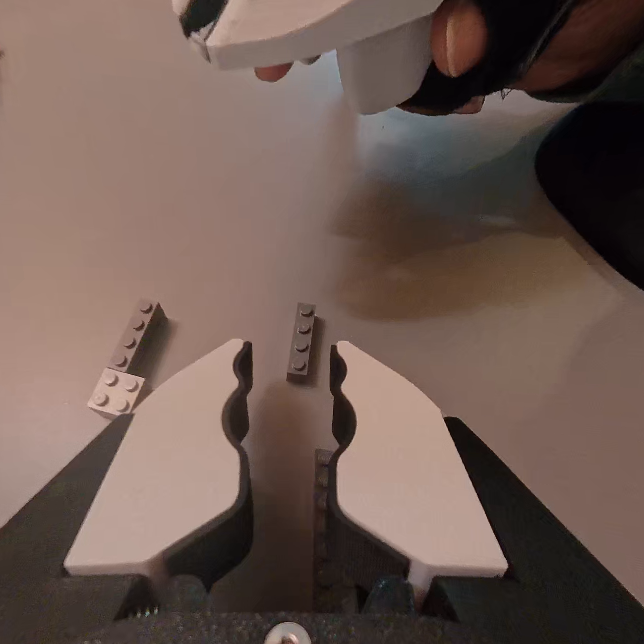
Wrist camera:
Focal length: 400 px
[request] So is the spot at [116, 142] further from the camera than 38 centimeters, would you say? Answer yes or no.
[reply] no
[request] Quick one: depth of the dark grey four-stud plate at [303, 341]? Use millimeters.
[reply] The camera is 159 millimeters from the dark grey four-stud plate at [303, 341].
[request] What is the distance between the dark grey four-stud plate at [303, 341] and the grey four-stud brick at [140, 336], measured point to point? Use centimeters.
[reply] 6.3 centimeters
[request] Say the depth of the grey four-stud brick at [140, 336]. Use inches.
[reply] I'd estimate 6.0 inches.
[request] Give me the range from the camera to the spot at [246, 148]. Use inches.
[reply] About 8.7 inches from the camera.
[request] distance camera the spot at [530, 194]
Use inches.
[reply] I'd say 8.8 inches.
